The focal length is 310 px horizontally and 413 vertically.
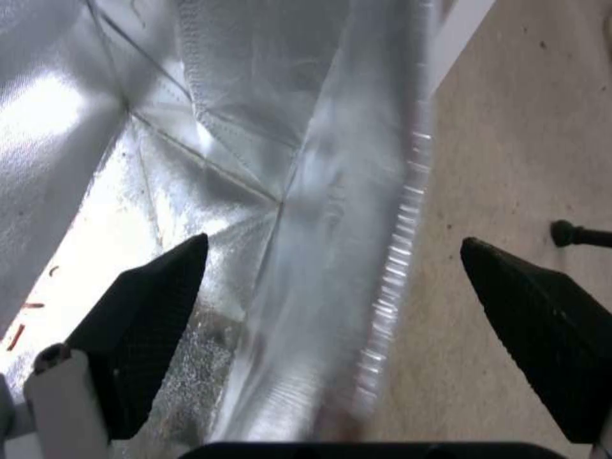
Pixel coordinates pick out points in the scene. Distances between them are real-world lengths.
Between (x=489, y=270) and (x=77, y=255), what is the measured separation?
33.4 centimetres

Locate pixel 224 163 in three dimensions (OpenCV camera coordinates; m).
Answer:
(-0.088, -0.058, 0.338)

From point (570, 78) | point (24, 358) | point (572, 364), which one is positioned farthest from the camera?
point (570, 78)

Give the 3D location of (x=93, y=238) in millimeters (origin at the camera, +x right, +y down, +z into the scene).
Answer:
(-204, 3, 297)

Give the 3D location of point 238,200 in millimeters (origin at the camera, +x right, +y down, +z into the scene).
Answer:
(-72, -27, 337)

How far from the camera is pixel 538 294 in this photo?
0.08 metres

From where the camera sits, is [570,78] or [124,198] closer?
[124,198]

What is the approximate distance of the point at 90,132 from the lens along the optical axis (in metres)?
0.31

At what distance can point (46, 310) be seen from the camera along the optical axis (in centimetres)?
27.4

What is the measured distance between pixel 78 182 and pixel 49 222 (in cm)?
3.7

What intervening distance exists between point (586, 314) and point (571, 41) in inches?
26.52

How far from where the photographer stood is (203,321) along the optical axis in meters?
0.30

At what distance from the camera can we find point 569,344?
0.240 feet

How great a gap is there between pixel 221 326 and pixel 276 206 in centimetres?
11.3

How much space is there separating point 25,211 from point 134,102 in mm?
125

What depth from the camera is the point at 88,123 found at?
30.9 centimetres

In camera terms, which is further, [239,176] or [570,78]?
[570,78]

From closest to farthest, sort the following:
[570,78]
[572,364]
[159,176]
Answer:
[572,364] < [159,176] < [570,78]

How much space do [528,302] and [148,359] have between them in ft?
0.34

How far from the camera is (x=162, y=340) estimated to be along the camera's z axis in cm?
8.4

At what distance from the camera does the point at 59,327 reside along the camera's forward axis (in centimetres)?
27.4

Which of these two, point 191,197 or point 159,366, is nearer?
point 159,366

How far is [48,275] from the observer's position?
0.918 ft
